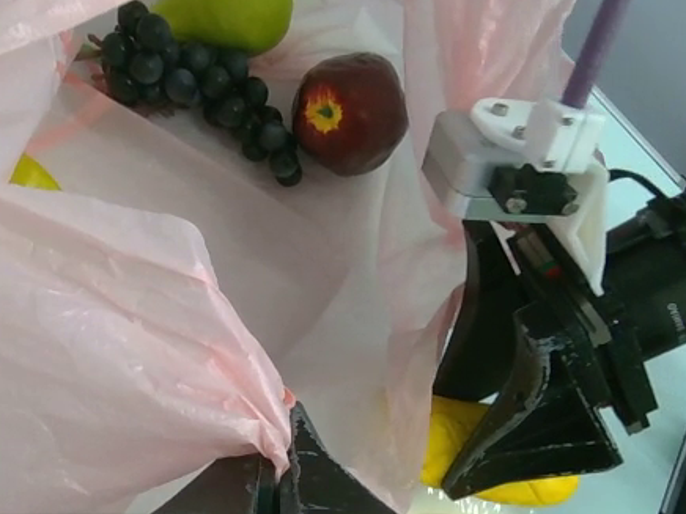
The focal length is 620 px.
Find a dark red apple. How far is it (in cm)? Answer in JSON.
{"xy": [350, 113], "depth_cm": 35.5}
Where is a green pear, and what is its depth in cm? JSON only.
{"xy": [232, 0], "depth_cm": 34.4}
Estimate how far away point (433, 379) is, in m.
0.316
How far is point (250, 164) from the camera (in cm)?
39.5
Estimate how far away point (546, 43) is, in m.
0.216
